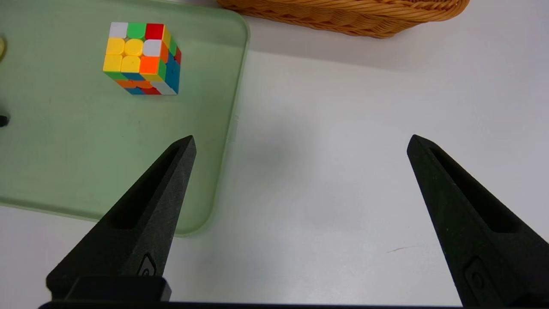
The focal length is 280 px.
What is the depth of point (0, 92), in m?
0.326
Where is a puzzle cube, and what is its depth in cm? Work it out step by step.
Location: (142, 65)
Edge pixels: (105, 56), (180, 60)
Apparent size = √((180 - 105)² + (60 - 56)²) = 75 px
Actual size ≈ 7.6 cm
Depth = focal length · actual size / apparent size = 280 · 7.6 / 75 = 28.4 cm
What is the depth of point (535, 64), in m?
0.339
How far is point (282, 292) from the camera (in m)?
0.286
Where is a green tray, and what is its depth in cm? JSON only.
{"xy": [88, 133], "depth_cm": 31.7}
